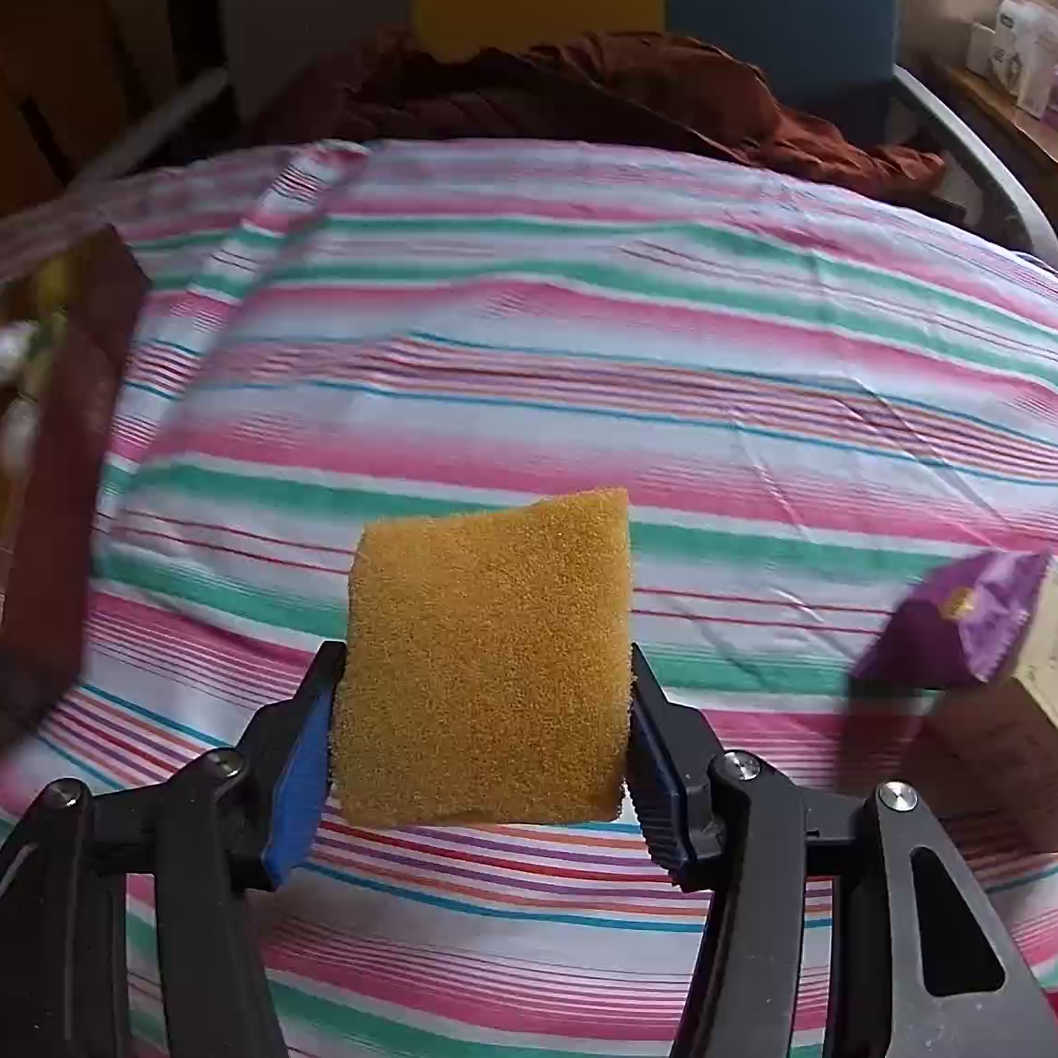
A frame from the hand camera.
the yellow sponge at pixel [482, 698] aperture needed = 5.2 centimetres
camera range to the dark red garment at pixel [620, 87] = 37.3 centimetres
the yellow sponge at pixel [482, 698] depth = 9.6 centimetres
straight-line distance the dark red garment at pixel [620, 87] to the yellow sponge at pixel [482, 698] = 49.1 centimetres
